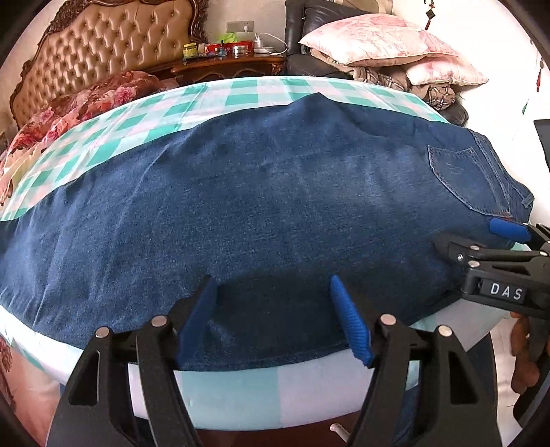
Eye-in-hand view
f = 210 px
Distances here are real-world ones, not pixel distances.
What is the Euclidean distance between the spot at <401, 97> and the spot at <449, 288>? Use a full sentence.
Taking depth into account, the spot at <401, 97> and the spot at <449, 288> are 20.0 inches apart.
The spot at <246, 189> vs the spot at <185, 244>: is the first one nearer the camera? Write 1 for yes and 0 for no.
0
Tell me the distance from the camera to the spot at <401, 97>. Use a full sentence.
Looking through the camera, the spot at <401, 97> is about 15.6 inches away.
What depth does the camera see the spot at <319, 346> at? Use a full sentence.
Along the camera's viewing axis, the spot at <319, 346> is 3.9 inches out.
